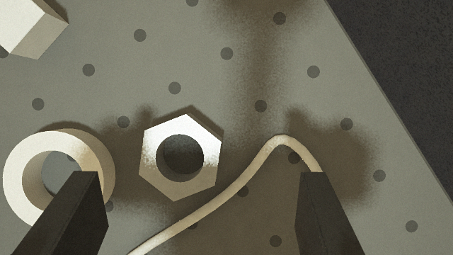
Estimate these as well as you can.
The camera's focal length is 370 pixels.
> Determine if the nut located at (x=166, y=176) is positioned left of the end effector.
yes
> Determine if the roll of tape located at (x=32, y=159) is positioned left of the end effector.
yes
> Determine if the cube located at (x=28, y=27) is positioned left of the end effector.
yes
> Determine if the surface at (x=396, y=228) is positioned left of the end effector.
no
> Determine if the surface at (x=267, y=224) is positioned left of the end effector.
no
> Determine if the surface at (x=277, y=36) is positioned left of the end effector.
no
